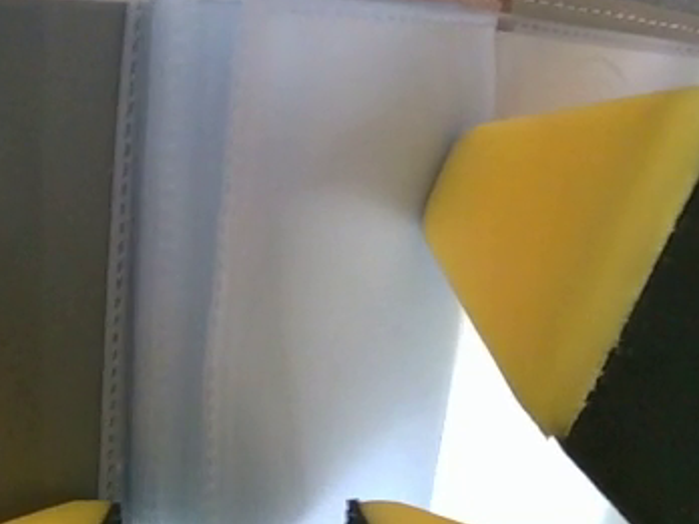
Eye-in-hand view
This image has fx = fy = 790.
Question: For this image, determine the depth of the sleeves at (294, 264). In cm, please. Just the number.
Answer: 10.1

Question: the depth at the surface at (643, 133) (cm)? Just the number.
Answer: 7.9

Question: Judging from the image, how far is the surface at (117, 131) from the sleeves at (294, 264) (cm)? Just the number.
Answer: 2.8

